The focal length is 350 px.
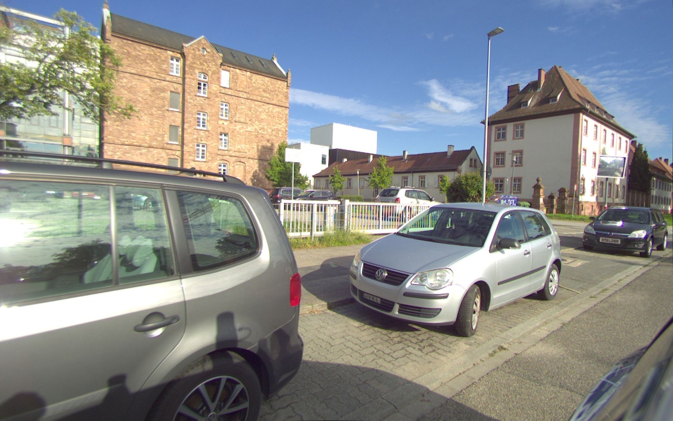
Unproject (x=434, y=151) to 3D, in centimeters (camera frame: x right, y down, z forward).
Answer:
(1690, -876, 5760)

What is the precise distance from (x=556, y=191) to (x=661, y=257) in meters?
34.3

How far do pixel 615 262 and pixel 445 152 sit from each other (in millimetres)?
48900

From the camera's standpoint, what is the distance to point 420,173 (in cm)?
5577

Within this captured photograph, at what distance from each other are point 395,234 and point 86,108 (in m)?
6.81

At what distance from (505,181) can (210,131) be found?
3812cm

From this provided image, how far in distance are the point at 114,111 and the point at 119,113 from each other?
2.13 ft

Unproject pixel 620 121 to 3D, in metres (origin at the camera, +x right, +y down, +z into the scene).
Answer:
(43.53, -12.34, 52.48)

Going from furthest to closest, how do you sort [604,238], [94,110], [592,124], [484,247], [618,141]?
[618,141]
[592,124]
[604,238]
[94,110]
[484,247]

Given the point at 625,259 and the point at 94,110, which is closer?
the point at 94,110

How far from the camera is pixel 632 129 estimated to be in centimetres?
4959

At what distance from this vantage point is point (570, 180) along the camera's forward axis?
39309mm

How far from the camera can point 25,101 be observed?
22.1 ft

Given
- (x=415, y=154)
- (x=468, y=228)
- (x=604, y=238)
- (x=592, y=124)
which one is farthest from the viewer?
(x=415, y=154)

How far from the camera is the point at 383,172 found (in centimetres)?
5488

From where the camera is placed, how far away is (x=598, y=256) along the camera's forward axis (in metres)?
9.52

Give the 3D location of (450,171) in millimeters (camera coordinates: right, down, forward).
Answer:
(17469, -4952, 51372)

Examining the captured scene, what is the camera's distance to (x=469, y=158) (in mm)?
50952

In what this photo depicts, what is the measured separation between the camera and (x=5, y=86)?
541 centimetres

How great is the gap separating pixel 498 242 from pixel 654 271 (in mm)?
6755

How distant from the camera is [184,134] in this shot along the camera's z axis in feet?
136

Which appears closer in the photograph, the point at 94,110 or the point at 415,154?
the point at 94,110

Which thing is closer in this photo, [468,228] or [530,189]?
[468,228]
